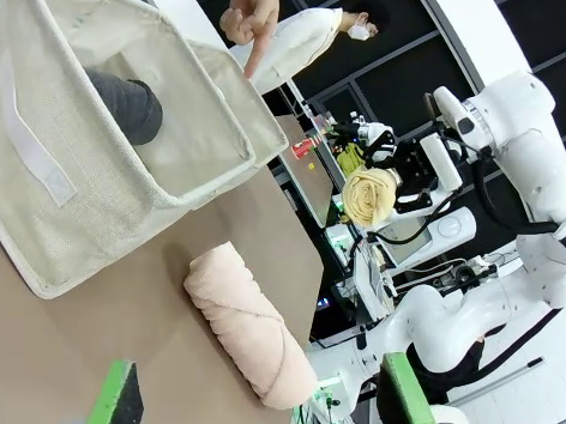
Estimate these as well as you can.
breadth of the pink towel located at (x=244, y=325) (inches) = 3.0
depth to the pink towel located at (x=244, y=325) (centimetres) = 48.2
